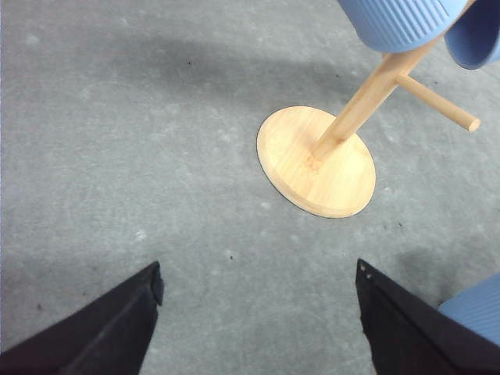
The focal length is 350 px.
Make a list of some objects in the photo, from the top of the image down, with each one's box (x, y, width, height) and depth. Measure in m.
blue mug: [338, 0, 129, 52]; 0.236 m
wooden mug rack: [257, 38, 223, 180]; 0.408 m

